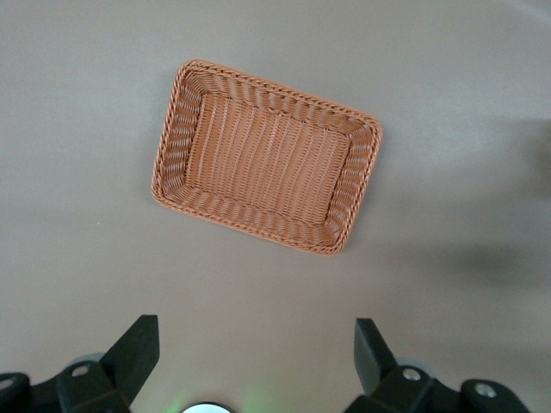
**Question:** distance the brown basket seen at (176,138) and the surface at (504,335)
Give it in cm. Leave out the unit.
**Answer:** 73.9

**Question:** How far is the brown basket seen at (176,138) from where the picture was taken, in cm? Leave out the unit.
**Answer:** 56.5

**Question:** What's the distance to the surface at (296,56) from the camera position, in cm? Leave out the unit.
**Answer:** 57.6

**Question:** How far away does the surface at (504,335) sit from the point where this was shot, in cm? Leave out the unit.
**Answer:** 66.8

**Question:** i need the depth for the surface at (367,107)
Give it in cm. Leave out the unit.
**Answer:** 59.0

**Question:** i need the depth for the surface at (281,118)
Give it in cm. Leave out the unit.
**Answer:** 59.4

**Question:** Work out how far the surface at (504,218) is from the camera's viewpoint. Give it in cm. Leave out the unit.
**Answer:** 62.4

**Question:** the depth at the surface at (12,122), in cm? Leave out the unit.
**Answer:** 60.6

